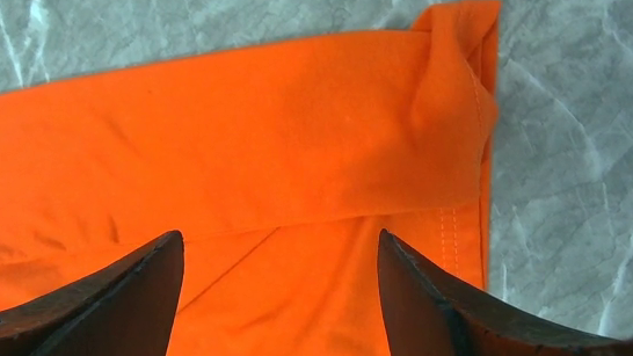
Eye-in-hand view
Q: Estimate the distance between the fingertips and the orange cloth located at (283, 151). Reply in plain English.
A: I estimate 85 millimeters.
